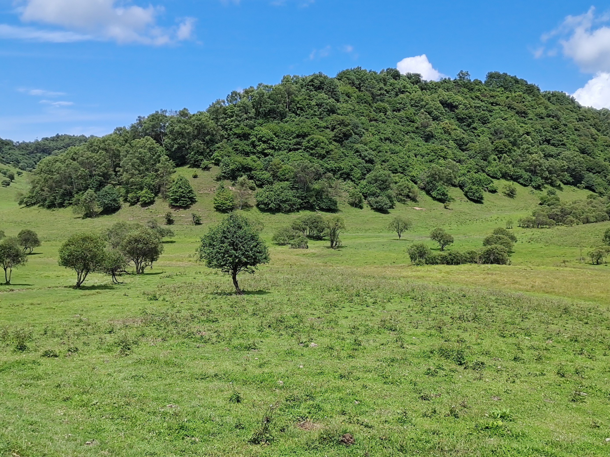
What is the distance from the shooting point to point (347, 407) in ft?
54.5

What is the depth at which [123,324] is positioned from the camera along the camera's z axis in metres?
31.2

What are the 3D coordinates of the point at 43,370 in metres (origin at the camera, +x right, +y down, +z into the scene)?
(-11.46, 6.24, 20.38)

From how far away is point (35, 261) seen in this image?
76.5 m

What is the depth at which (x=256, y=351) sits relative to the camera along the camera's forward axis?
976 inches

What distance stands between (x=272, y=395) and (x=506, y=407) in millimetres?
8916

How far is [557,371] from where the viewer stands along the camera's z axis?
70.6 ft

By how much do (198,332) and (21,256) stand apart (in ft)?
125

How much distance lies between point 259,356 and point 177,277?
3927 cm

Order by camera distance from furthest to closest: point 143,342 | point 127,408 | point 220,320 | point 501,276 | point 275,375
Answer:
1. point 501,276
2. point 220,320
3. point 143,342
4. point 275,375
5. point 127,408

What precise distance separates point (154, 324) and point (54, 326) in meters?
6.24

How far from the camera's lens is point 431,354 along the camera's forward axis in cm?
2451

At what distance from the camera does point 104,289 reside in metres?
50.7

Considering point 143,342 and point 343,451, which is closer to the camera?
point 343,451

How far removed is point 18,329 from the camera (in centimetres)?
2912

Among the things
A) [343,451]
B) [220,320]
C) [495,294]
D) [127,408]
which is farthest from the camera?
[495,294]

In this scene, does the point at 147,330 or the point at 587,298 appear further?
the point at 587,298

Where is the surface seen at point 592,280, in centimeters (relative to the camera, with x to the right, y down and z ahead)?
(3699, 676, 5710)

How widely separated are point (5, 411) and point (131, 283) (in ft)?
143

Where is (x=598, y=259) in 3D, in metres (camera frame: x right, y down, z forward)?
(49.72, 5.27, 75.06)

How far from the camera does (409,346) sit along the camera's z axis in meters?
26.2

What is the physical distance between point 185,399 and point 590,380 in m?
18.0

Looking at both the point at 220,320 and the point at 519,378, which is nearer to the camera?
the point at 519,378
